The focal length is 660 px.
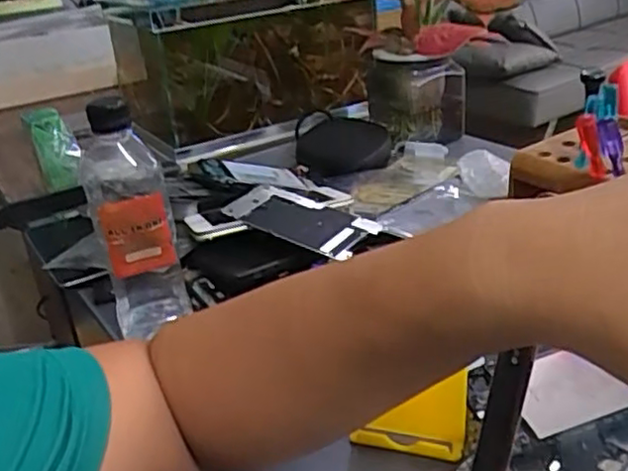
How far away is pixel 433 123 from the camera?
882mm

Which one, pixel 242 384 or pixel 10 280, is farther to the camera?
pixel 10 280

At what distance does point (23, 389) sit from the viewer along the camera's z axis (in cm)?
30.8

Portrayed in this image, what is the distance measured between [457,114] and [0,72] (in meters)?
0.87

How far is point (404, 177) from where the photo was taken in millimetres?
736

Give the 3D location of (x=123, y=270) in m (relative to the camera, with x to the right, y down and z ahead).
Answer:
(-0.145, 0.026, 0.504)

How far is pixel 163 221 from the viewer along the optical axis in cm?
50.2

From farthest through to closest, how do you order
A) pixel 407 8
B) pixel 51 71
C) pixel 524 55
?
pixel 524 55
pixel 51 71
pixel 407 8

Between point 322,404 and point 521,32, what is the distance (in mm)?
2188

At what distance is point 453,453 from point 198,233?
0.999ft

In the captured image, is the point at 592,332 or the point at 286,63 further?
the point at 286,63

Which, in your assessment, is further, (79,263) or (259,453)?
(79,263)

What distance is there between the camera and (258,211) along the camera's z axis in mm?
625

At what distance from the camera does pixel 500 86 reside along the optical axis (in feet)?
7.75

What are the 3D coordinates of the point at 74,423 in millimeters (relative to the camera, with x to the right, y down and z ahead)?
(-112, 88, 312)

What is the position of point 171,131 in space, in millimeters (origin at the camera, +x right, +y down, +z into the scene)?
(-208, -152, 970)

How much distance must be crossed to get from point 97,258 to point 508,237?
47.4 cm

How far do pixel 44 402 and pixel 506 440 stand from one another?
0.23 metres

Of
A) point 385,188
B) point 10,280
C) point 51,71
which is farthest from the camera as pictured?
point 10,280

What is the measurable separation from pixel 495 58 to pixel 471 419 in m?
1.92

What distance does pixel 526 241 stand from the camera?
0.22 metres

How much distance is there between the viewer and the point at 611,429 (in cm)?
39.4

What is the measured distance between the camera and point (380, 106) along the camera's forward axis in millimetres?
957
